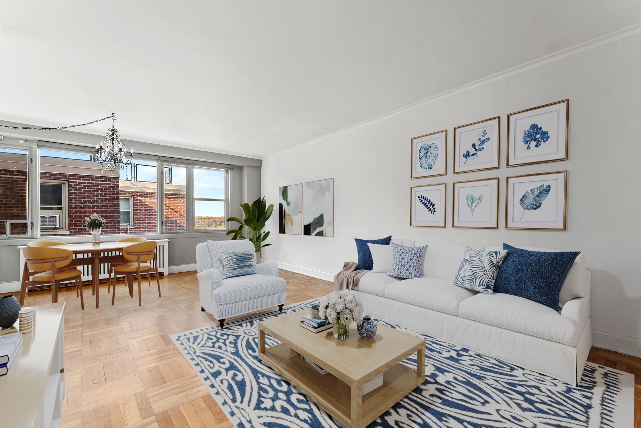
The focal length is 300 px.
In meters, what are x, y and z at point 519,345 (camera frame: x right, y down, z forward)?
(1.52, 1.01, 2.25)

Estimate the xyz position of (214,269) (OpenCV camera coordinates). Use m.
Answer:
(-1.16, 0.61, 3.27)

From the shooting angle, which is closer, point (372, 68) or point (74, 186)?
point (372, 68)

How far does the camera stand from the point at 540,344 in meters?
2.15

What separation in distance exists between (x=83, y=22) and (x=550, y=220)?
4316mm

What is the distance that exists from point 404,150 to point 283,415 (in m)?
3.43

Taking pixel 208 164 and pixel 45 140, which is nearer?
pixel 45 140

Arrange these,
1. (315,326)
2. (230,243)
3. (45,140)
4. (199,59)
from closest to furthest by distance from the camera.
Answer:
(315,326)
(199,59)
(230,243)
(45,140)

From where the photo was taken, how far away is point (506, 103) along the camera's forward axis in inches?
123

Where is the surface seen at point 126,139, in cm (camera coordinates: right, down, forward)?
(-353, -136, 548)

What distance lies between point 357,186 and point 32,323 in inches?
156

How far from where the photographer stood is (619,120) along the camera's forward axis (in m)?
2.48

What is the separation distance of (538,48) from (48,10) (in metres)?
3.93

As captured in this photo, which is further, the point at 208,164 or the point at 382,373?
the point at 208,164

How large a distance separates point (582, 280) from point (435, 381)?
146cm

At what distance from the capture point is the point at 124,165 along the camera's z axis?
5.10 meters

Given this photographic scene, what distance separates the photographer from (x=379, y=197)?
445 cm

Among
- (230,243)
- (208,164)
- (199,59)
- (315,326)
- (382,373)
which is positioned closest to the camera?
(382,373)

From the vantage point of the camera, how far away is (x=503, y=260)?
2728 mm

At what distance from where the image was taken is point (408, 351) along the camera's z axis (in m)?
1.88

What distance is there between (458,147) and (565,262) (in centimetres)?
169

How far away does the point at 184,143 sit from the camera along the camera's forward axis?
596 cm

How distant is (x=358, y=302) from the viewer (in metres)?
2.04
